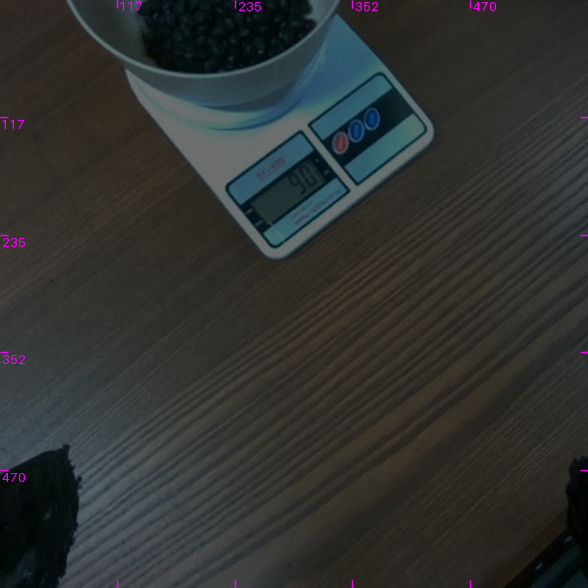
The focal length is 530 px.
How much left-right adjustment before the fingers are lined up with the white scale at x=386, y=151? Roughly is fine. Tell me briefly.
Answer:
Best guess: 4 cm right.
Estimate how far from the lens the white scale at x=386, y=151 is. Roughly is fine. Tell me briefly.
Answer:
Somewhere near 37 cm.
